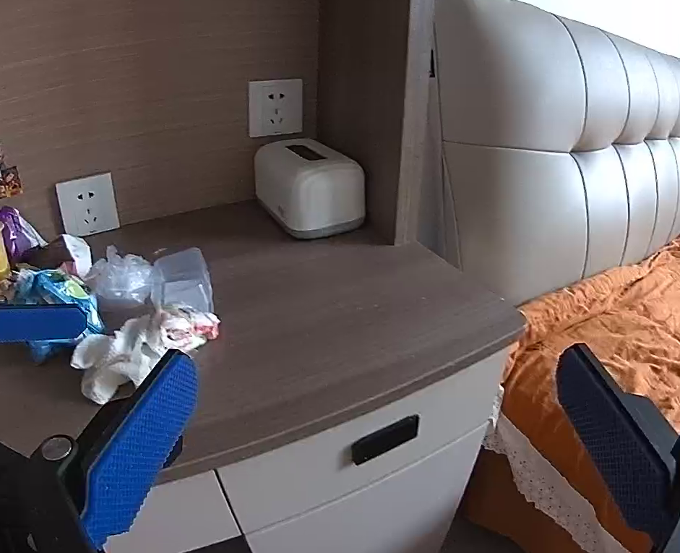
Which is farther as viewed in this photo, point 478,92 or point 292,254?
point 478,92

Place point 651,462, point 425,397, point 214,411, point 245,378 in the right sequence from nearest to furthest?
point 651,462 → point 214,411 → point 245,378 → point 425,397

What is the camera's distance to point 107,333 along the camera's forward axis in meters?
0.394

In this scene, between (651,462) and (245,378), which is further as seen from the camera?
(245,378)

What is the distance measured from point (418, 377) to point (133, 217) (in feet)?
1.563

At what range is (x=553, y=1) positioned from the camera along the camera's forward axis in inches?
31.09

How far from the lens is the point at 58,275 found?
0.358 meters

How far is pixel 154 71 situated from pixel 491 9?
1.768 ft

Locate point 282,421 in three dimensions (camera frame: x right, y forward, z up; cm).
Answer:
(-4.3, 31.9, -10.8)

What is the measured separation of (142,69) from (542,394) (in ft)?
2.614

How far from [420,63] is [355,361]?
329mm

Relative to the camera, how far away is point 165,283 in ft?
1.458

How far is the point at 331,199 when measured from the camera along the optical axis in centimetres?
55.1

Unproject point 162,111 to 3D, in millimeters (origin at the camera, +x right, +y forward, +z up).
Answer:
(-252, 553, 222)

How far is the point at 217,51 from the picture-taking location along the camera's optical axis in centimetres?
54.7

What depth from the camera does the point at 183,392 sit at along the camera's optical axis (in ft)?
0.353

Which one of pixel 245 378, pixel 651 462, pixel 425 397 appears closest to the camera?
pixel 651 462

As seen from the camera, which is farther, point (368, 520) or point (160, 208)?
point (160, 208)

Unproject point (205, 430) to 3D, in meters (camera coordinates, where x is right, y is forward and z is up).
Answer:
(-0.100, 0.306, -0.115)

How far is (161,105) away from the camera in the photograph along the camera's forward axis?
548 millimetres

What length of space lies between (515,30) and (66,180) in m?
0.741

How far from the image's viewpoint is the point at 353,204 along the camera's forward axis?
1.871ft

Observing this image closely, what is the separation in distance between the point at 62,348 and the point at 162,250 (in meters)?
0.210
